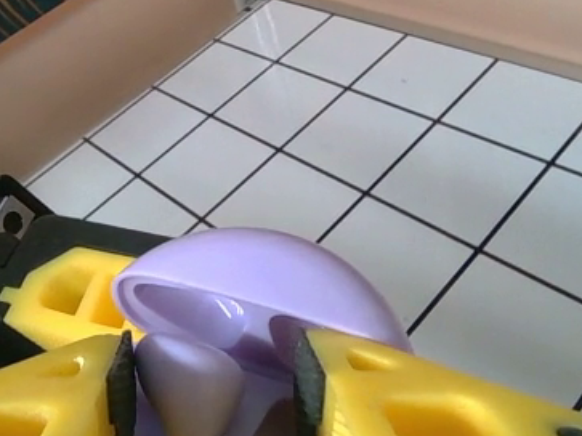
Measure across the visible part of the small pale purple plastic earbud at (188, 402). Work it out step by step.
Real size: about 1.5 cm
Edges: (158, 415), (243, 381)
Size in pixels = sqrt((243 - 158)^2 + (415 - 381)^2) = 92 px
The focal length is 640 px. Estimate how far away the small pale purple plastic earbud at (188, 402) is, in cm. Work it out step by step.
Depth = focal length * real size / size in pixels = 640 * 1.5 / 92 = 10.4 cm
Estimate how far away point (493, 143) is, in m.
0.52
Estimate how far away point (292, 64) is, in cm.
67.9
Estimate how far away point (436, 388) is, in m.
0.07
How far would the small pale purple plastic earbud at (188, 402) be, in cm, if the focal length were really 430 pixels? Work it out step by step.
Depth = focal length * real size / size in pixels = 430 * 1.5 / 92 = 7.0 cm
